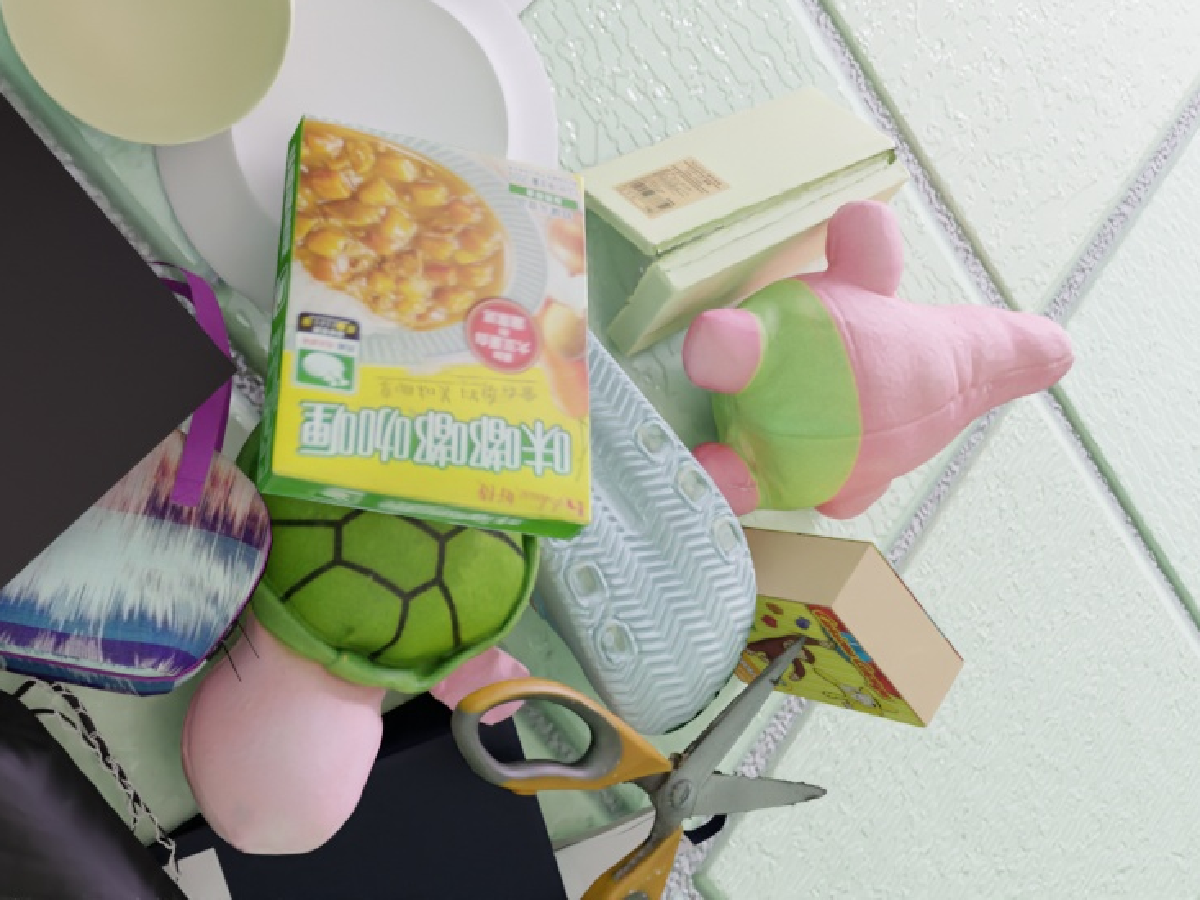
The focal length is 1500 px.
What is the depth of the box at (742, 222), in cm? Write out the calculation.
Edge pixels: (589, 294), (892, 143)
Physical span: about 18.0 cm
Span in the image = sqrt((892 - 589)^2 + (294 - 143)^2) = 339 px
Distance = focal length * physical span / span in the image = 1500 * 18.0 / 339 = 79.6 cm
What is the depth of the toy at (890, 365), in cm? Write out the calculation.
Edge pixels: (739, 516), (1038, 315)
Physical span: about 19.0 cm
Span in the image = sqrt((1038 - 739)^2 + (516 - 315)^2) = 360 px
Distance = focal length * physical span / span in the image = 1500 * 19.0 / 360 = 79.2 cm
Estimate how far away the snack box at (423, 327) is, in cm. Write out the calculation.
Edge pixels: (423, 143), (423, 519)
Physical span: about 15.6 cm
Span in the image = 519 - 143 = 376 px
Distance = focal length * physical span / span in the image = 1500 * 15.6 / 376 = 62.2 cm
